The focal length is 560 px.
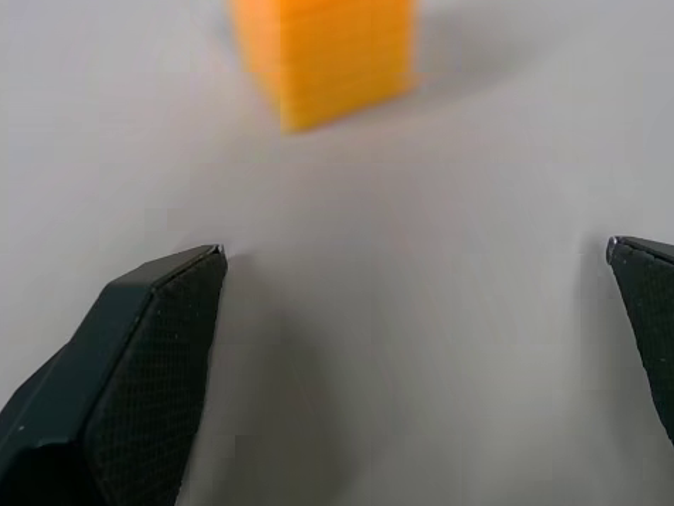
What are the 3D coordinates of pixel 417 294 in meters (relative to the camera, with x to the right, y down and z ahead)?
(0.015, 0.007, 0.103)

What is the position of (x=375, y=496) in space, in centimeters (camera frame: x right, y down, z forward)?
(0.6, 3.6, 8.4)

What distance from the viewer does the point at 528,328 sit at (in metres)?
0.099

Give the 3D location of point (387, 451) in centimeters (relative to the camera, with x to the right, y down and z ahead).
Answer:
(0.8, 3.1, 8.7)

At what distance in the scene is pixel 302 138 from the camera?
0.127 meters

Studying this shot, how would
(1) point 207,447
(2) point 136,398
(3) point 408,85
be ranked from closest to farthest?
(2) point 136,398 < (1) point 207,447 < (3) point 408,85

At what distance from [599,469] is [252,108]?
103 mm

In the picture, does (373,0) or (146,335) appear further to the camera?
(373,0)

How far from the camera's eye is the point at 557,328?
0.099 meters

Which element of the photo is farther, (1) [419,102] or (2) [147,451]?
(1) [419,102]

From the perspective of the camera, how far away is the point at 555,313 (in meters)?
0.101

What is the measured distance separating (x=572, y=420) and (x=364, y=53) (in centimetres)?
8.2

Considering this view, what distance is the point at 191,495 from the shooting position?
0.085m

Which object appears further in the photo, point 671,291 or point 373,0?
point 373,0

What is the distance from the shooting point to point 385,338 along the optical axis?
0.321 ft

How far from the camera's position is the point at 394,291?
0.103 m

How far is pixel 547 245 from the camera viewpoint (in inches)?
4.30

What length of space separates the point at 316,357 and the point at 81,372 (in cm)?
4.1

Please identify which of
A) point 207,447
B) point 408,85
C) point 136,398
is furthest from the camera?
point 408,85

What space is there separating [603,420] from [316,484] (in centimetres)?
4.8

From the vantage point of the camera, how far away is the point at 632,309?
0.088 meters

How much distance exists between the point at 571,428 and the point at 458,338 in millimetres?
23
